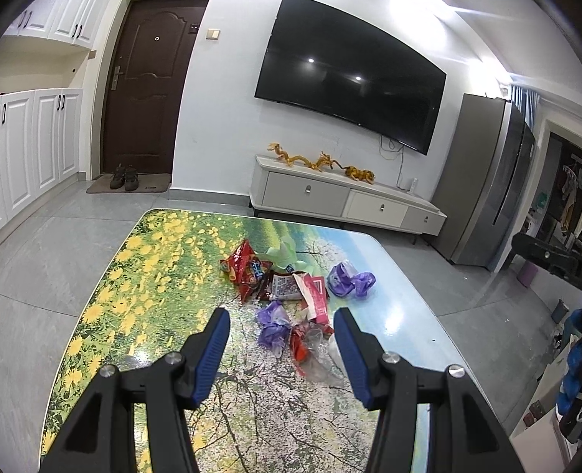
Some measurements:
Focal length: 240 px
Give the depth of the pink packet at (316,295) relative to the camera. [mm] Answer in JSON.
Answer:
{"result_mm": 304}
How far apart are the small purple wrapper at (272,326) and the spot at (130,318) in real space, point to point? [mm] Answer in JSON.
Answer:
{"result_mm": 178}
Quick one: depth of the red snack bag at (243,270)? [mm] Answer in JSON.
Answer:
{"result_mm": 318}
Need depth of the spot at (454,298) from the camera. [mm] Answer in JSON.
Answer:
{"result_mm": 1365}
